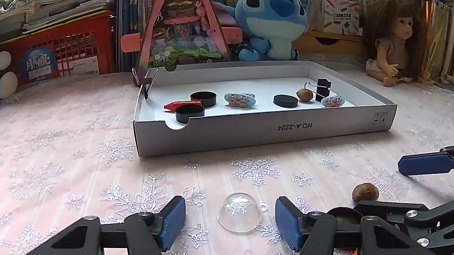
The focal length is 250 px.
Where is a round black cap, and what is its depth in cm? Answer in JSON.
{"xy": [281, 100], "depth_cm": 32.4}
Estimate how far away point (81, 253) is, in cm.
6.1
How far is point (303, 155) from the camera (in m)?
0.23
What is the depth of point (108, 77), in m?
0.44
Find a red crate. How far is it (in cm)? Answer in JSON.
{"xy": [79, 47], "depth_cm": 43.0}
